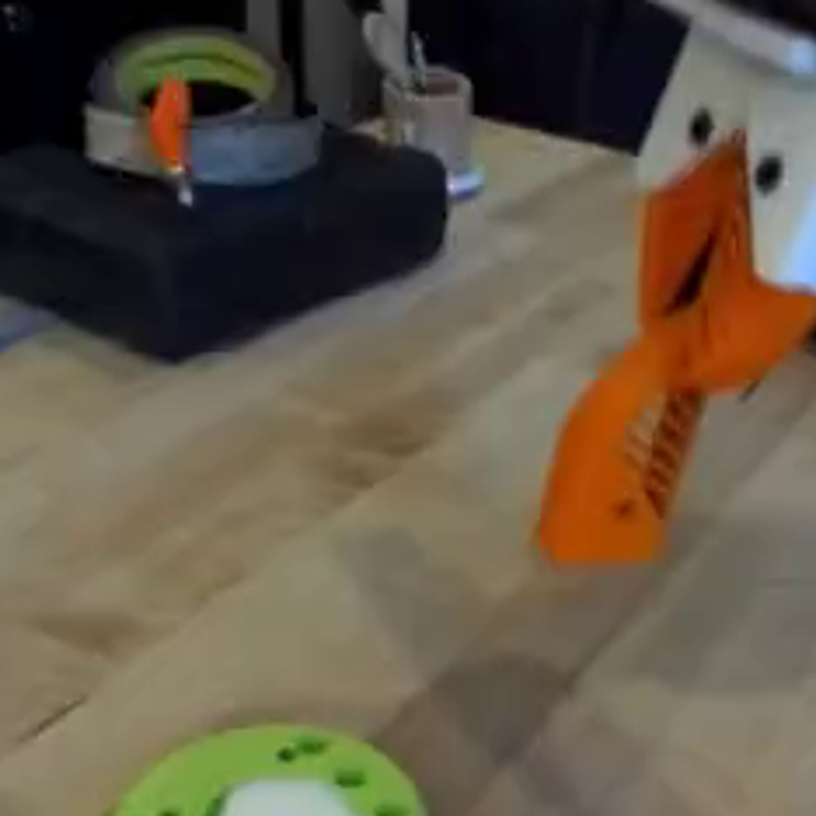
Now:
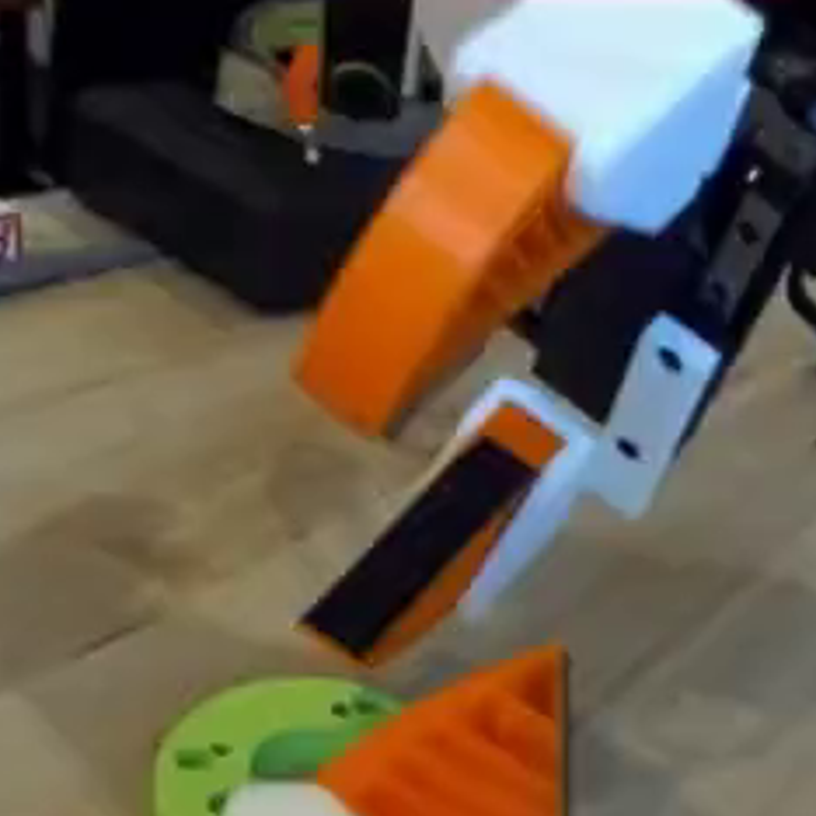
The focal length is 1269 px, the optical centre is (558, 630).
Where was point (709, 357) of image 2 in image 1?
moved
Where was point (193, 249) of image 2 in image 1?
[88, 308]
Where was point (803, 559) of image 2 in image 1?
[741, 518]
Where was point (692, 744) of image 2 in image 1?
[649, 725]
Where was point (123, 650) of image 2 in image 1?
[66, 729]
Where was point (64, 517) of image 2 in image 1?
out of view
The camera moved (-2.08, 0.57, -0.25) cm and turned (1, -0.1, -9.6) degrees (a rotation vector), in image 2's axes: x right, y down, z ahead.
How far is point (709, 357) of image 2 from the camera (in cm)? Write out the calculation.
Match in image 1: it moved, so can't triangulate
Depth ≈ 30.4 cm
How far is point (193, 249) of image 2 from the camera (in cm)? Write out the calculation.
Match in image 1: (88, 308)
Lens distortion: small
Without the rotation = (88, 308) rotated by (-1, 0.1, 9.6) degrees = (151, 258)
Disparity in x = 151 − 193 = -42 px
Pixels from centre = 151 − 558 = -407 px
Depth = (focal length × move right − pixels from centre × move ahead) / disparity = (1269 × (-2.08) − (-407) × (-0.25)) / (-42) = (-2639.52 − 101.75) / (-42) = -2741.27 / (-42) = 65.3 cm
